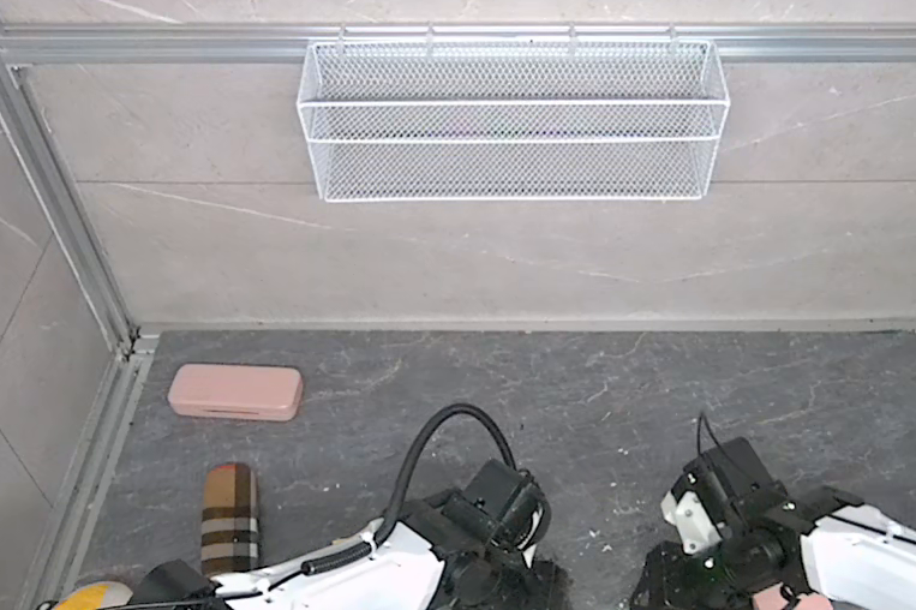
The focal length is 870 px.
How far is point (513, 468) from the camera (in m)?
0.732
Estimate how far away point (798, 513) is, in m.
0.675
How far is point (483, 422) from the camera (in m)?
0.817
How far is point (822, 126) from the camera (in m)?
1.032
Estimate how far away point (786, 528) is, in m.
0.660
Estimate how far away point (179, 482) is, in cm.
107.1
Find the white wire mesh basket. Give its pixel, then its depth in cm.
(573, 131), 90.2 cm
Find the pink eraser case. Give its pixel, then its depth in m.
(269, 393), 1.132 m
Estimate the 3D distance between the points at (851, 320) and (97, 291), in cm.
106.0
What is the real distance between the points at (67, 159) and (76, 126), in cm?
5.4
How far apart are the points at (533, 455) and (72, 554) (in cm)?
56.0
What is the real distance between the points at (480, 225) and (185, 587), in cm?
74.1
